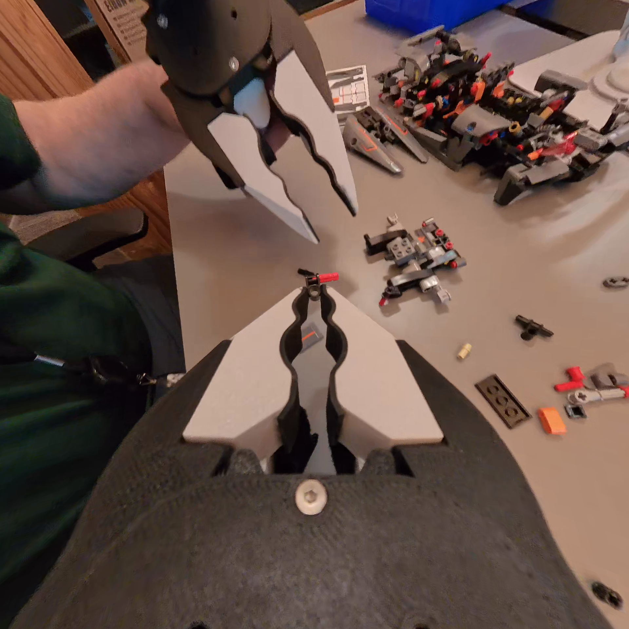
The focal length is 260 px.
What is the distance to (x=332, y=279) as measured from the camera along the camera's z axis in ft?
0.509

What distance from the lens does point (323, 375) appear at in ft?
0.676

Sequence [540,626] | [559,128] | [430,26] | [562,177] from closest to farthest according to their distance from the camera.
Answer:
1. [540,626]
2. [562,177]
3. [559,128]
4. [430,26]

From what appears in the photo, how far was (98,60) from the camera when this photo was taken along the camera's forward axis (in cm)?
68.3

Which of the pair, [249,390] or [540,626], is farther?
[249,390]

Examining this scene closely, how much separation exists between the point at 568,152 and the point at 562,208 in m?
0.054

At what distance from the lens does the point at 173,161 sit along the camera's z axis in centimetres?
38.4

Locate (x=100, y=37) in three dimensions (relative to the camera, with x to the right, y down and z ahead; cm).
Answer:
(-53.6, -69.3, 66.0)

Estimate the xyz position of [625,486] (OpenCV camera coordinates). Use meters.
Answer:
(0.174, 0.097, 0.148)

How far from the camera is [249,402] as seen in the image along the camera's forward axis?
7.2cm

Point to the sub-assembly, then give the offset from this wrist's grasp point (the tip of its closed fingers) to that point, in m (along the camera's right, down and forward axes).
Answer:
[417, 257], offset (0.089, -0.035, 0.077)

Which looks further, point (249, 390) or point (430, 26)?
point (430, 26)

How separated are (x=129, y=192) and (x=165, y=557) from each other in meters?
0.767

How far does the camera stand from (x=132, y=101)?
231 millimetres

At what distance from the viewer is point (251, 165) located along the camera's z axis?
179 mm

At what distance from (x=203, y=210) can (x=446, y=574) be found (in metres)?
0.362

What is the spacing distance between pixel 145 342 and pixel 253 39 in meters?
0.283

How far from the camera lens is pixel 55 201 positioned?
0.305 metres
